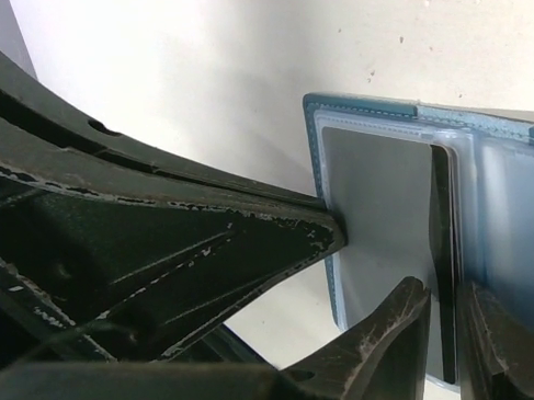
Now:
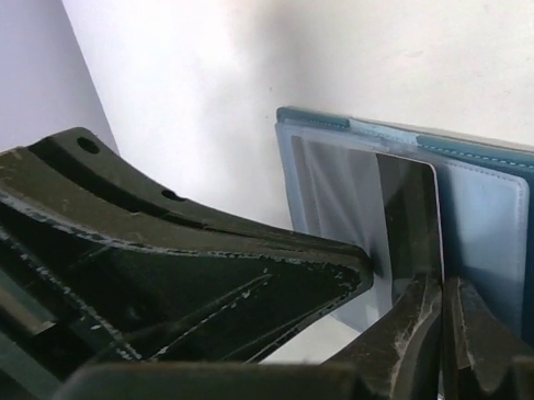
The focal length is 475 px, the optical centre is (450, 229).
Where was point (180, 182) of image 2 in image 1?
[135, 73]
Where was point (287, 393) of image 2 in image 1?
on the gripper
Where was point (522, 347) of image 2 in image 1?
on the gripper
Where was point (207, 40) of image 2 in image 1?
out of view
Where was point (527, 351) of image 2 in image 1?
on the gripper
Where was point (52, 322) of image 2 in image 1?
out of view
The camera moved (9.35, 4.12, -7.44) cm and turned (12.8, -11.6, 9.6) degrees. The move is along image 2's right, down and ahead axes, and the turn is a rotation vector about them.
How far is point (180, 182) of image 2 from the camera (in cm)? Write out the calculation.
Match in image 1: (135, 73)
Lens distortion: small
Without the rotation = (135, 73) rotated by (-12.8, 11.6, -9.6) degrees = (256, 233)
Shift in x = 256 - 180 = 76 px
Pixels from centre = 256 - 450 = -194 px
Depth = (focal length * move right - pixels from centre * move ahead) / shift = (475 * 9.35 - (-194) * (-7.44)) / 76 = (4441.25 - 1443.36) / 76 = 2997.89 / 76 = 39.4 cm
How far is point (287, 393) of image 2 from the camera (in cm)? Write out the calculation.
Match in image 1: it moves with the camera, so can't triangulate
Depth ≈ 3.4 cm
